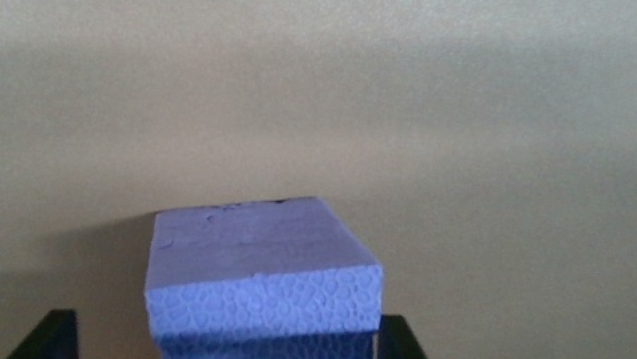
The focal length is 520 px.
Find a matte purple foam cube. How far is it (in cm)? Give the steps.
Location: (264, 291)
Endpoints: (151, 330), (375, 330)
Size in pixels = 375 - 151 = 224 px
Real size ≈ 5.5 cm
Distance from the camera = focal length · real size / size in pixels = 520 · 5.5 / 224 = 12.8 cm
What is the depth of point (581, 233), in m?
0.204
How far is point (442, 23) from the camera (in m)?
0.177
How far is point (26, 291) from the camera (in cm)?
17.7
